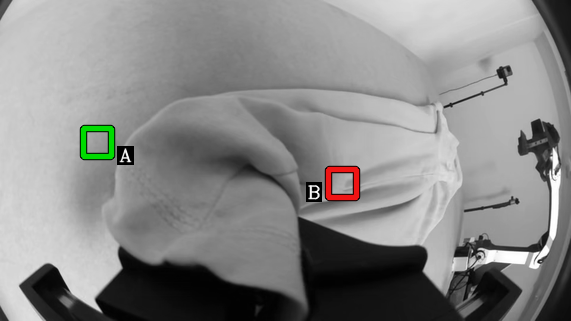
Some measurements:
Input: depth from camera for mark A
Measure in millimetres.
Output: around 74 mm
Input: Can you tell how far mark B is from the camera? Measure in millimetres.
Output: around 147 mm
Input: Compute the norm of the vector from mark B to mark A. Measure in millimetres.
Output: around 159 mm
